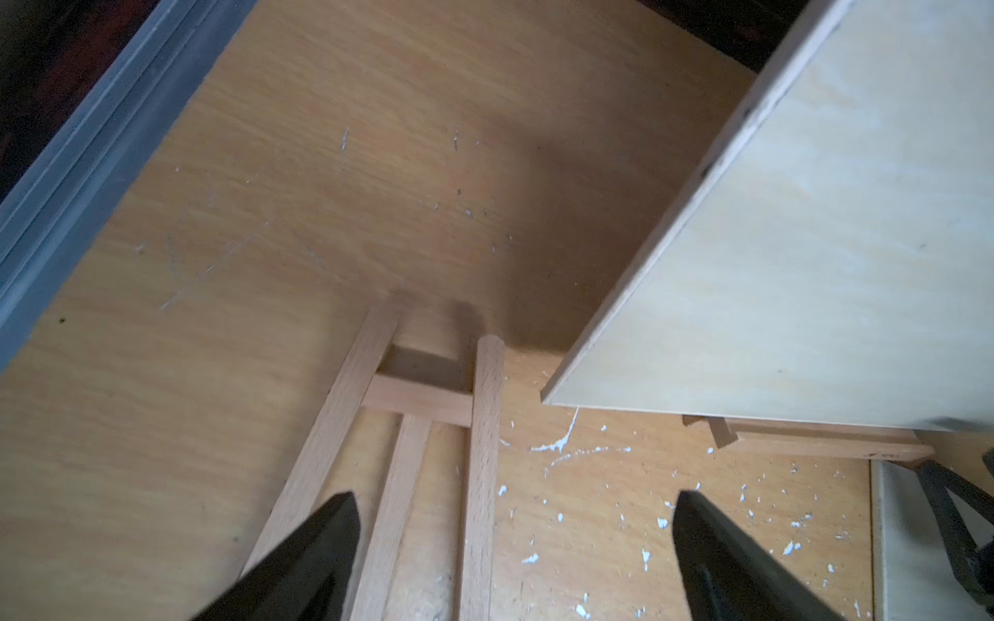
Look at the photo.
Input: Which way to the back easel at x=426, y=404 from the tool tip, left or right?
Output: Left.
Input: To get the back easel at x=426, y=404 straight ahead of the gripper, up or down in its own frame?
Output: Down.
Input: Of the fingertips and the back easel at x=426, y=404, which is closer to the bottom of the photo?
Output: The fingertips.
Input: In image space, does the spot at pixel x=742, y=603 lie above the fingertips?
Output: No.
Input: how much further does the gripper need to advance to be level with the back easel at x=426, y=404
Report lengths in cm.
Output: 10.1 centimeters.
